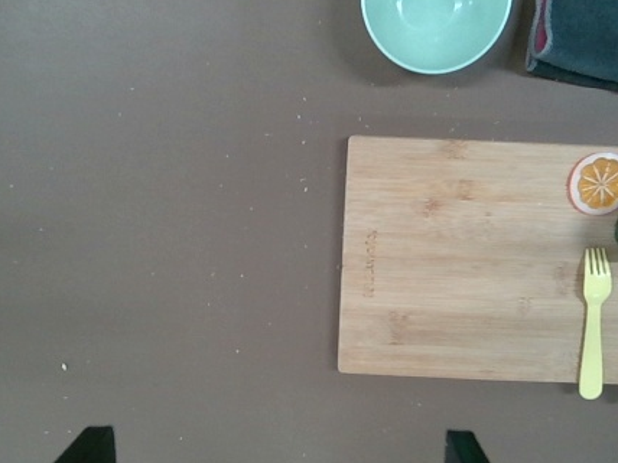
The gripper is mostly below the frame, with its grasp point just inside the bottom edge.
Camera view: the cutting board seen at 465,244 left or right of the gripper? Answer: Confirmed: right.
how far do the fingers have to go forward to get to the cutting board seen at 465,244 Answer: About 36.9 cm along the axis.
